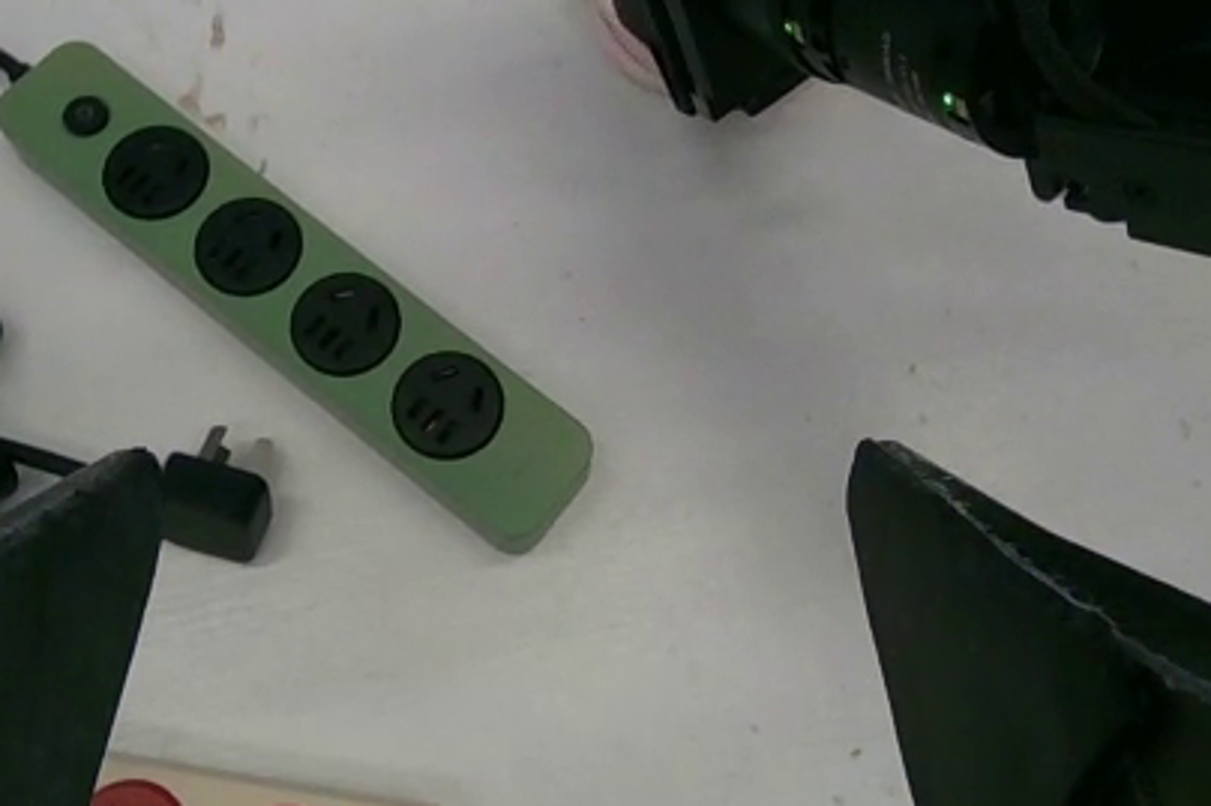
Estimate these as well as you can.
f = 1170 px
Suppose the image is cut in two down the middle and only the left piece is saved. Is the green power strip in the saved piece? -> yes
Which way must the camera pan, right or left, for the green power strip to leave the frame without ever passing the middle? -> right
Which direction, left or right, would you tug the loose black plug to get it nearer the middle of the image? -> right
